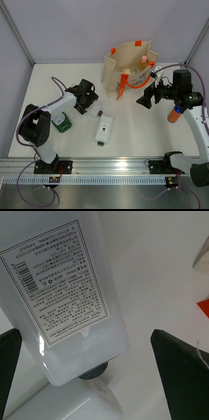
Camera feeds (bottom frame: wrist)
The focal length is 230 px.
depth to the long printed label at (47,263): 132 millimeters
depth to pixel (162,329): 277 millimeters
the long printed label at (47,263) / pixel (68,256) distance: 13 millimeters
pixel (207,293)/pixel (133,303) closer to camera: pixel (133,303)
pixel (136,316)-pixel (9,266) closer to camera: pixel (9,266)
Euclidean pixel (133,303)–pixel (162,329): 63 millimeters
point-to-point distance pixel (207,293)–pixel (9,266): 237 millimeters
